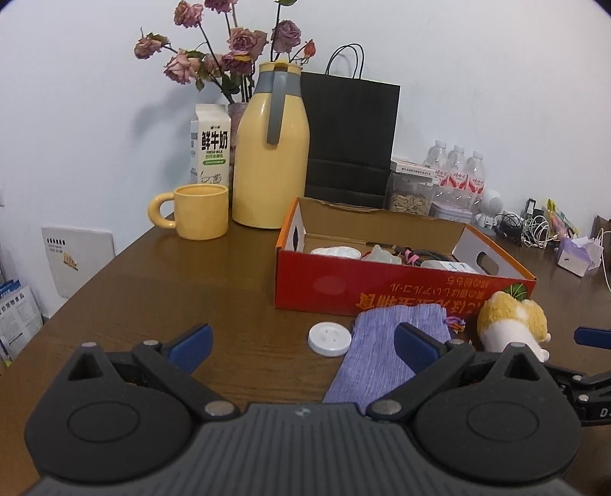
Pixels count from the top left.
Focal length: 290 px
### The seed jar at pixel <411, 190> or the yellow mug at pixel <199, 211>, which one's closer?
yellow mug

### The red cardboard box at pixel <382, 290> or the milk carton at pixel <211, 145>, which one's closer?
red cardboard box

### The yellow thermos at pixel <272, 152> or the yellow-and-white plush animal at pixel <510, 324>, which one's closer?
yellow-and-white plush animal

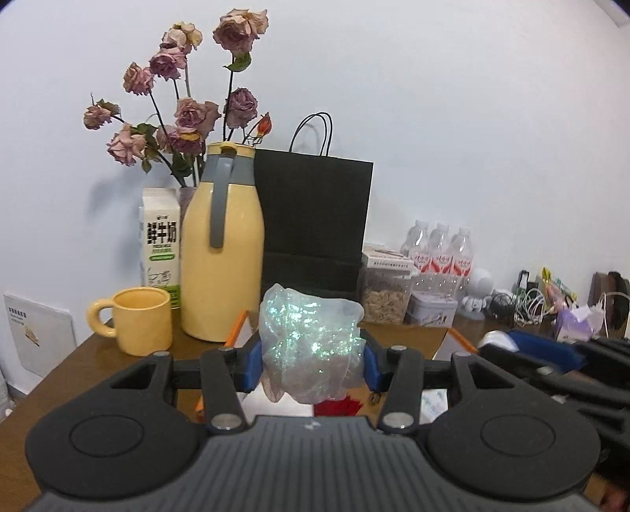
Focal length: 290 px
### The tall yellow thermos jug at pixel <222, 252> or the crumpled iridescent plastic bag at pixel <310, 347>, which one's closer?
crumpled iridescent plastic bag

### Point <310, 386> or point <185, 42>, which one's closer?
point <310, 386>

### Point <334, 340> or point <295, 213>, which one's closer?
point <334, 340>

